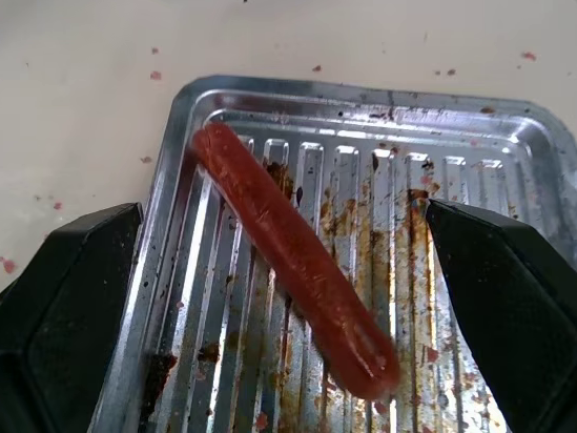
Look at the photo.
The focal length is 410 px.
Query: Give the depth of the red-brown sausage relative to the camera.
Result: 123 millimeters
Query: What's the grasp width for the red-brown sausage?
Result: 17 millimeters
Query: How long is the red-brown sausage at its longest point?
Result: 100 millimeters
